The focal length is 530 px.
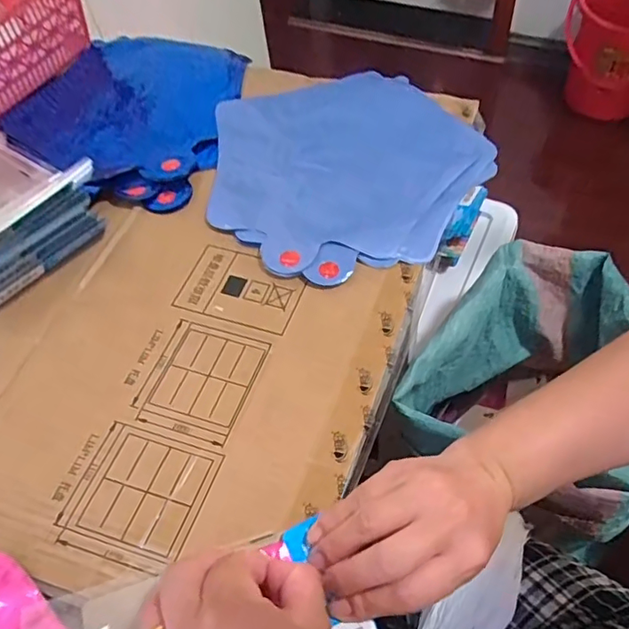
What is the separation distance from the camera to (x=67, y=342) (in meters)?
0.403

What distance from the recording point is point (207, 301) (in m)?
0.418

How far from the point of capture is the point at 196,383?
0.375 m

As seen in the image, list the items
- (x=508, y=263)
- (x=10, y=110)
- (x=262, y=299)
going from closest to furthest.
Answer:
(x=262, y=299) < (x=10, y=110) < (x=508, y=263)

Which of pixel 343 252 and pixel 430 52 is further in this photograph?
pixel 430 52

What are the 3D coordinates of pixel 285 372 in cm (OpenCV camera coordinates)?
(-1.9, 4.3, 37.4)

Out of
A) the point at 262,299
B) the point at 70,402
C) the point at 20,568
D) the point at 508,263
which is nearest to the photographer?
the point at 20,568

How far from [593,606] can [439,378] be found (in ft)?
1.214

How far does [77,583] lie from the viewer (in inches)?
11.72

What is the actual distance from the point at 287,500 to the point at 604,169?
6.183ft

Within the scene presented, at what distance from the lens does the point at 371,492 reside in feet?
0.911

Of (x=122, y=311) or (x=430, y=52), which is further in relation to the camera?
(x=430, y=52)

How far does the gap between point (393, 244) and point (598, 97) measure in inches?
70.26

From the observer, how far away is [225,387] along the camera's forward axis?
1.214ft

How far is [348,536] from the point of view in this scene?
0.267 m

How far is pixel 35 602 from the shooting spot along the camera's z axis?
0.948 ft

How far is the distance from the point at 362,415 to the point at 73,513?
0.626 ft

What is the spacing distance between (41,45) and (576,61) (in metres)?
1.694

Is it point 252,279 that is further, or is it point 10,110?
point 10,110

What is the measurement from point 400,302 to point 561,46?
1.802m

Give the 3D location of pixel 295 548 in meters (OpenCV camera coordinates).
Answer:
(-0.011, 0.137, 0.294)

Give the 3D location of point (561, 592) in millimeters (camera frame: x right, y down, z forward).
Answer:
(220, 246, 424)

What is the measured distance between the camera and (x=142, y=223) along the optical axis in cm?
47.3
